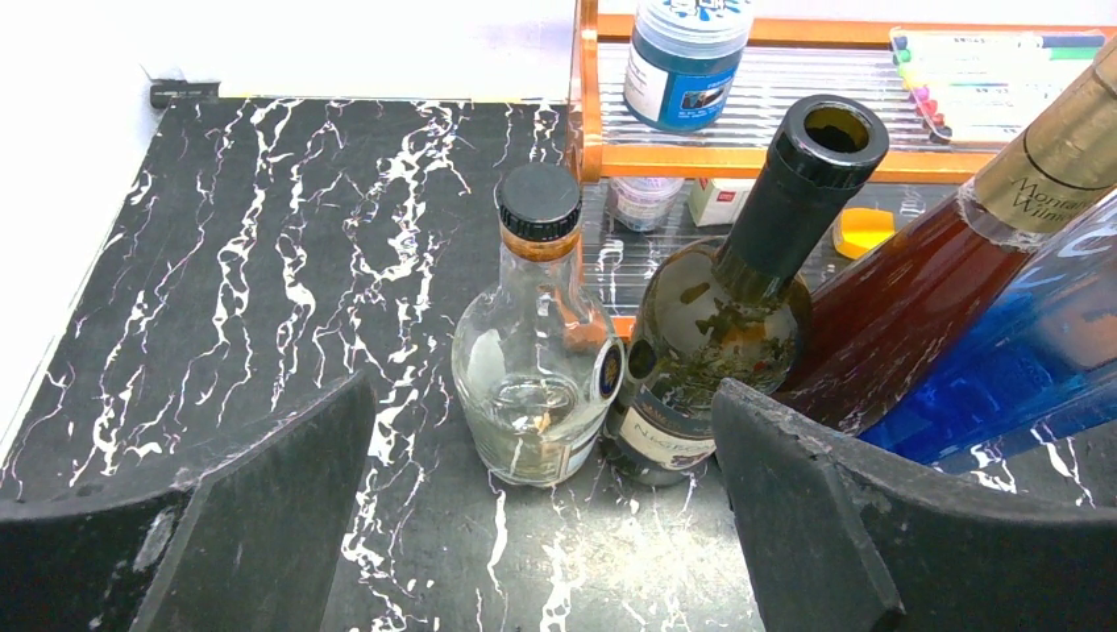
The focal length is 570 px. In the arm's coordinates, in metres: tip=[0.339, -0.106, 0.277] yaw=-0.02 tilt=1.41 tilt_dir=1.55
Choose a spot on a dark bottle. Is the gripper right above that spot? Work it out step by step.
Dark bottle: pixel (723, 316)
Going straight down, the gripper lands at: (526, 548)
Gap right in the image ≈ 0.074 m
Gap up in the image ≈ 0.057 m
Image right, in the arm's axes = (cos(yaw), sin(yaw)) = (cos(-0.02), sin(-0.02)) = (1.000, -0.020)
Image up, in the arm's axes = (-sin(yaw), cos(yaw)) = (0.020, 1.000)
Move = gap right × image right + gap up × image up = 0.074 × (1.000, -0.020) + 0.057 × (0.020, 1.000) = (0.075, 0.056) m
New position = tip + move = (0.339, -0.106) + (0.075, 0.056) = (0.414, -0.050) m
Length of the move = √(0.075² + 0.056²) = 0.094 m
Lined up (within 0.02 m)? 0.094 ≥ 0.02, so no
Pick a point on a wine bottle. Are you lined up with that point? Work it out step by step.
Wine bottle: pixel (901, 303)
Going straight down, the gripper lands at: (526, 548)
Gap right in the image ≈ 0.148 m
Gap up in the image ≈ 0.063 m
Image right, in the arm's axes = (cos(yaw), sin(yaw)) = (cos(-0.02), sin(-0.02)) = (1.000, -0.020)
Image up, in the arm's axes = (-sin(yaw), cos(yaw)) = (0.020, 1.000)
Move = gap right × image right + gap up × image up = 0.148 × (1.000, -0.020) + 0.063 × (0.020, 1.000) = (0.149, 0.060) m
New position = tip + move = (0.339, -0.106) + (0.149, 0.060) = (0.488, -0.046) m
Length of the move = √(0.149² + 0.060²) = 0.161 m
Lined up (within 0.02 m)? 0.161 ≥ 0.02, so no
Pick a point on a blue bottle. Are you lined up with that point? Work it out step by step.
Blue bottle: pixel (1017, 389)
Going straight down, the gripper lands at: (526, 548)
Gap right in the image ≈ 0.209 m
Gap up in the image ≈ 0.039 m
Image right, in the arm's axes = (cos(yaw), sin(yaw)) = (cos(-0.02), sin(-0.02)) = (1.000, -0.020)
Image up, in the arm's axes = (-sin(yaw), cos(yaw)) = (0.020, 1.000)
Move = gap right × image right + gap up × image up = 0.209 × (1.000, -0.020) + 0.039 × (0.020, 1.000) = (0.210, 0.035) m
New position = tip + move = (0.339, -0.106) + (0.210, 0.035) = (0.549, -0.071) m
Length of the move = √(0.210² + 0.035²) = 0.213 m
Lined up (within 0.02 m)? 0.213 ≥ 0.02, so no
